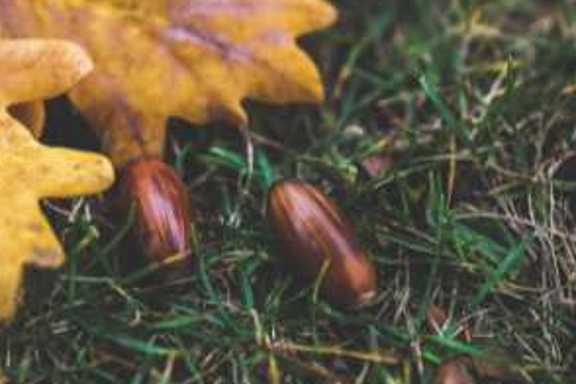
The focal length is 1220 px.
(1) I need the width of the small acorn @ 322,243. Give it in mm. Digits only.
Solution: 13
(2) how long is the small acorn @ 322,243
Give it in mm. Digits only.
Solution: 28
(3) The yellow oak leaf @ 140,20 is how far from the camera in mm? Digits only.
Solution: 237
